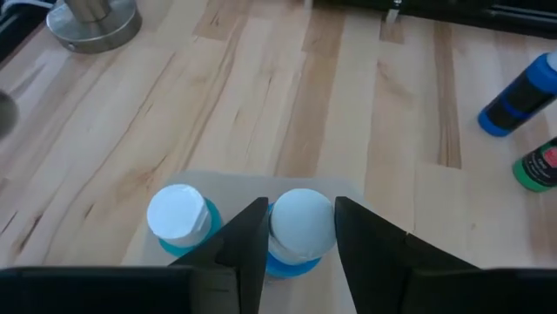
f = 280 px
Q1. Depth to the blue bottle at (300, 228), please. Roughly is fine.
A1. Approximately 10 centimetres.

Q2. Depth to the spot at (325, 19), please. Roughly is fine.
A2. Approximately 35 centimetres.

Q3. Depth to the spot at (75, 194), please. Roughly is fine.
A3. Approximately 24 centimetres.

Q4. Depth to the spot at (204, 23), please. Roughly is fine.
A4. Approximately 35 centimetres.

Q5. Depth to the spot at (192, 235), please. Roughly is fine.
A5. Approximately 13 centimetres.

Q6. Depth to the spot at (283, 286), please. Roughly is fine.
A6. Approximately 21 centimetres.

